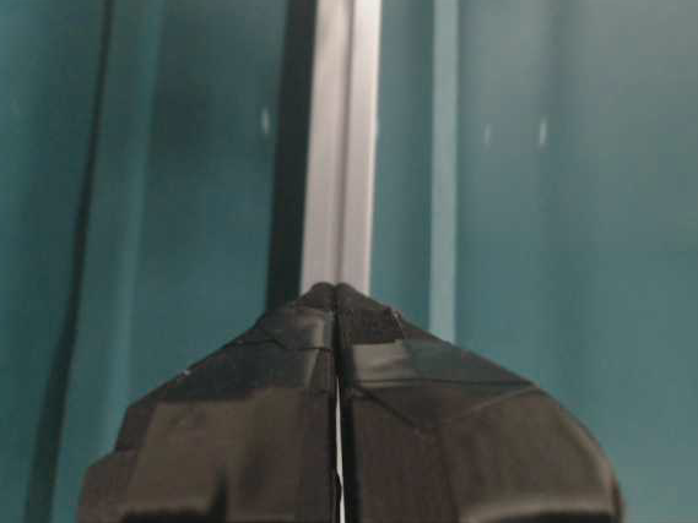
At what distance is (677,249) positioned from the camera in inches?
16.06

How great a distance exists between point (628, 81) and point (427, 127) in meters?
0.116

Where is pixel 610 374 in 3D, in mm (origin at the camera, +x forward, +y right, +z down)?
(393, 132, 57)

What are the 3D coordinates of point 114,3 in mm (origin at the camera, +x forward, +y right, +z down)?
(447, -134, -148)

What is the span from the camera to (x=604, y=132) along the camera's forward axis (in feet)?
1.396

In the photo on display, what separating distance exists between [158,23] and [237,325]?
0.592 feet

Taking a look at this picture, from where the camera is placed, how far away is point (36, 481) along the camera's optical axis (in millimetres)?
383

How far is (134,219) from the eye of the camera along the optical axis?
414mm

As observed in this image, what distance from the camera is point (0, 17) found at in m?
0.450

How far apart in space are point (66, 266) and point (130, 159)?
6.6 cm

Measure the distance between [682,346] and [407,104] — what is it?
19.2cm

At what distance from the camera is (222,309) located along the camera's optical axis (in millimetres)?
402

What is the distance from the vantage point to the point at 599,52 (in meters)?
0.437

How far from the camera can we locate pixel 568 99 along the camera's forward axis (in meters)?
0.431

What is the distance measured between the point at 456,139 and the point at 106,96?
0.640 ft

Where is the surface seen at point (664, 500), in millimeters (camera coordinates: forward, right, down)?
(378, 153, 116)

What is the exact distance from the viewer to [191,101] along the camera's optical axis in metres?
0.431

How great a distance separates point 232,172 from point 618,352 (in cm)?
22.2
